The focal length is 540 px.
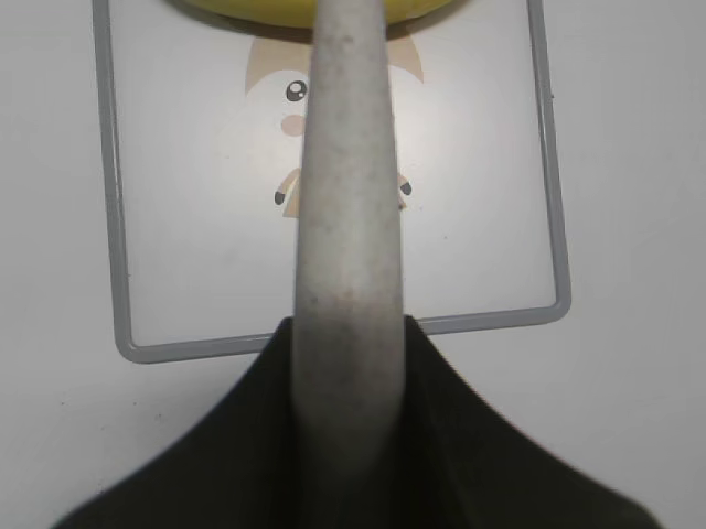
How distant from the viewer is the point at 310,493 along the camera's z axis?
9.0 cm

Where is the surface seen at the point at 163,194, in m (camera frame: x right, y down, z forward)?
(-0.093, -0.024, 0.264)

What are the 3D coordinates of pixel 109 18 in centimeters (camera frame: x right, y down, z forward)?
(-12.0, -11.0, 26.6)

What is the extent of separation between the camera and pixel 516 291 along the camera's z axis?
10.67 inches

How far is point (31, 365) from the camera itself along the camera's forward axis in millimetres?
263

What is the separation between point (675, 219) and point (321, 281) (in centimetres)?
25.9

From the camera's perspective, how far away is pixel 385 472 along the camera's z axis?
89 millimetres

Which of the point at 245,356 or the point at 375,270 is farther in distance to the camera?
the point at 245,356

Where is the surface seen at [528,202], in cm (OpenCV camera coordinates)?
(8.7, -2.1, 27.3)

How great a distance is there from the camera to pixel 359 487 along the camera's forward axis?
0.287ft

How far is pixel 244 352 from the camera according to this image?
0.26 meters

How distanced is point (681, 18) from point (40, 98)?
1.073 feet

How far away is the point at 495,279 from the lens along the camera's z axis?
0.27m

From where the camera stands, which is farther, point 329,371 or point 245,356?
point 245,356

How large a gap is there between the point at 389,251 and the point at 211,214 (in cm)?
19.2

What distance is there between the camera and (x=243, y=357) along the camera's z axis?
269 millimetres

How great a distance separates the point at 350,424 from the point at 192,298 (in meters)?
0.19

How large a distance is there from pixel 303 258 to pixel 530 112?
0.22 m

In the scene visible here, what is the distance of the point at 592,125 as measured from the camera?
280mm

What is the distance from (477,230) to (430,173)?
0.121 feet
